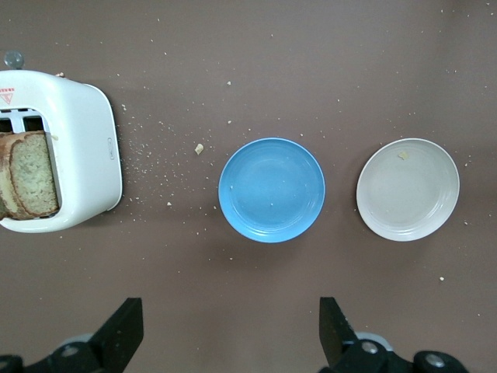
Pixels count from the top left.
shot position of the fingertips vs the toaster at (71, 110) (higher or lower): lower
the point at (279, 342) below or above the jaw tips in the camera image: below
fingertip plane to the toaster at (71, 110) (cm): 26
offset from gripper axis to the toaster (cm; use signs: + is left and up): [24, 15]
